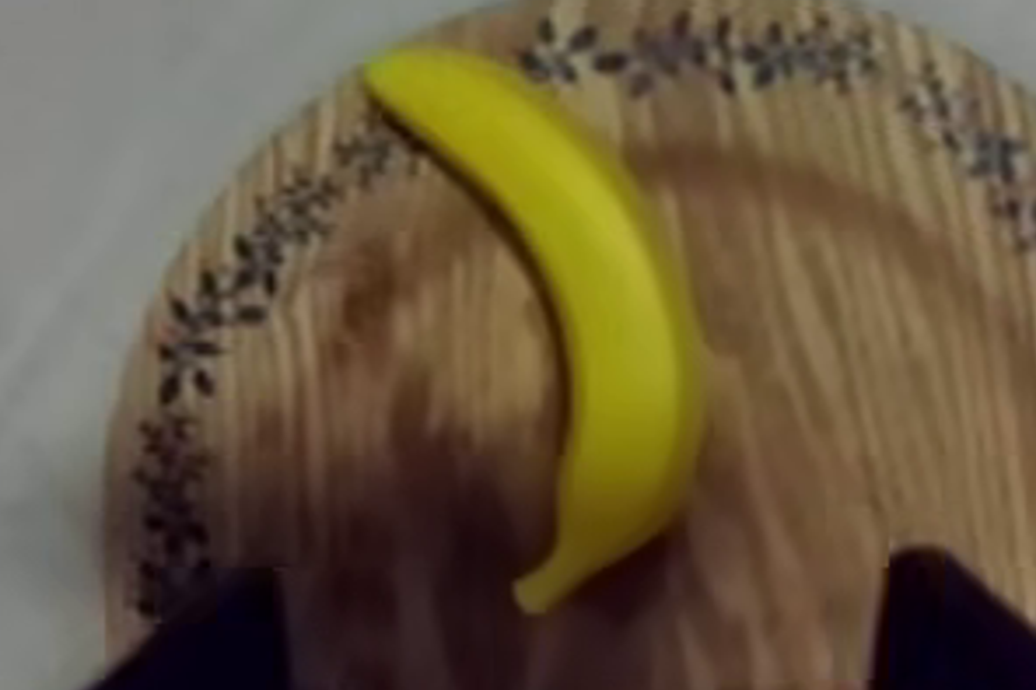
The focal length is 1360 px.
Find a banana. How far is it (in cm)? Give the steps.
Location: (498, 131)
Edges: (490, 62), (632, 546)
Apparent size = sqrt((632 - 490)^2 + (546 - 62)^2) = 504 px
True size: about 14.0 cm
Depth = focal length * true size / apparent size = 1360 * 14.0 / 504 = 37.8 cm
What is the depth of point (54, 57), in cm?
41.8
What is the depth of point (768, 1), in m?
0.38
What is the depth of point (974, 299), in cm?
36.8
